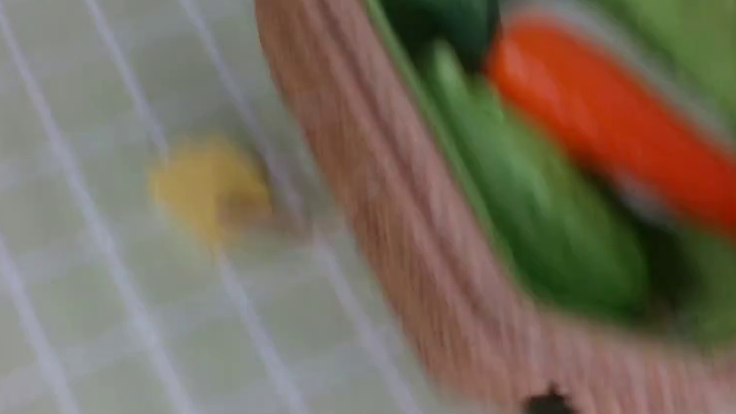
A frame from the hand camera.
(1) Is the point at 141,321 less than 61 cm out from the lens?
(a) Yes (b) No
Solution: a
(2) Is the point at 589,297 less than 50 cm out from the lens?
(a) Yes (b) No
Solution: a
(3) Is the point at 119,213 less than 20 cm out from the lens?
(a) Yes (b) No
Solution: b
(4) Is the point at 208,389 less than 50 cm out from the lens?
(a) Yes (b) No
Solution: a
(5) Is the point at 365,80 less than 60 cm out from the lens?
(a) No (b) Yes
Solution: b
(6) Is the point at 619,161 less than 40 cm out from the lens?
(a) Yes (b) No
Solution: a
